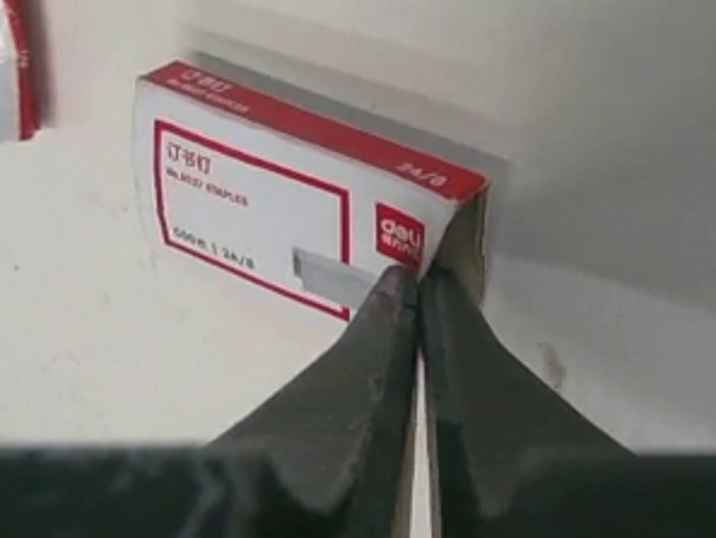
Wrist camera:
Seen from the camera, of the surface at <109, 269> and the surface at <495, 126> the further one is the surface at <109, 269>.
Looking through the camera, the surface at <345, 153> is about 148 millimeters away.
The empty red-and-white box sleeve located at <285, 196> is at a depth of 156 millimeters.
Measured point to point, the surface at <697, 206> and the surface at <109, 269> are 137 millimeters apart.
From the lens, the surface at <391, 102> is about 155 millimeters away.
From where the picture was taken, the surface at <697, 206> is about 130 millimeters away.
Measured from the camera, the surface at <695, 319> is 136 millimeters away.
